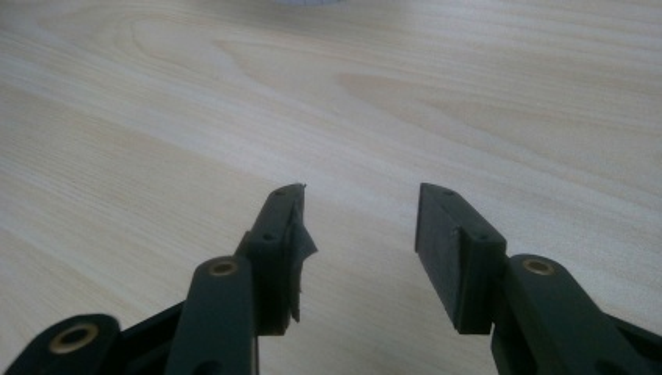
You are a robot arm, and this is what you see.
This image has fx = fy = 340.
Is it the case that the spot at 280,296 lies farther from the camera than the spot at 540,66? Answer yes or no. No
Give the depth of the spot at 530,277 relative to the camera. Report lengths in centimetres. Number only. 6.5
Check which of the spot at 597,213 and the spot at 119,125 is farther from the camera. spot at 119,125
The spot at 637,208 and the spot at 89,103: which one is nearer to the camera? spot at 637,208
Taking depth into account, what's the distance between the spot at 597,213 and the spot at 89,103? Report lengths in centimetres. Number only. 27.2
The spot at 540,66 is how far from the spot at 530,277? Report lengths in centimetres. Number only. 12.9
